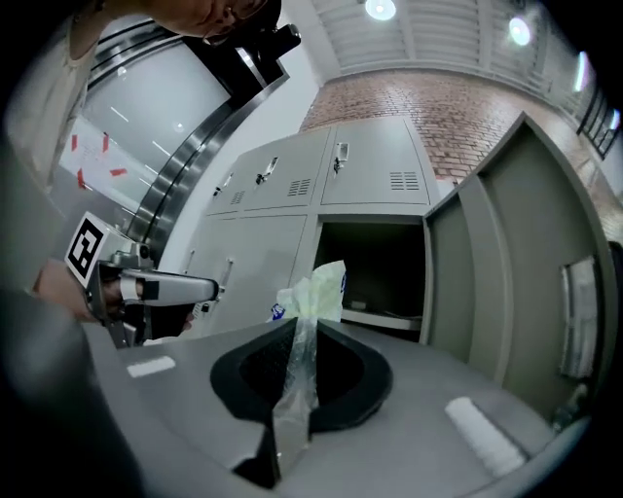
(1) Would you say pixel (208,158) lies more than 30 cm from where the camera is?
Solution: Yes
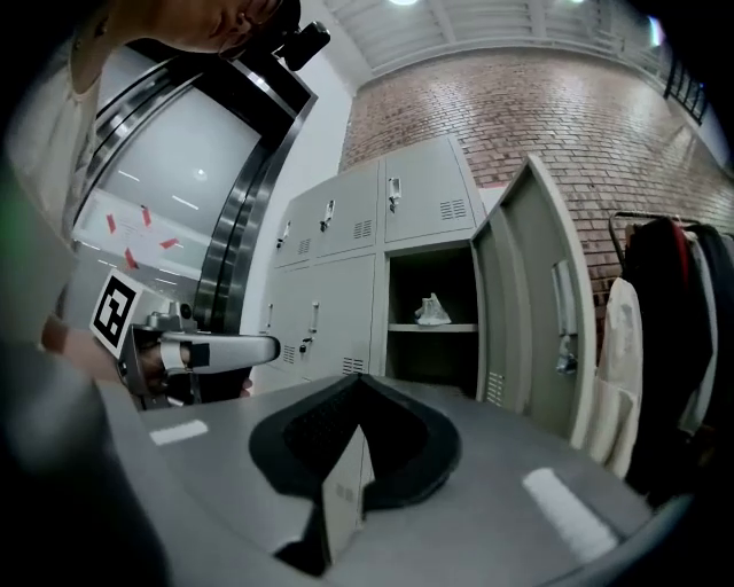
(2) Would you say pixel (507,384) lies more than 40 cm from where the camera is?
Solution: No
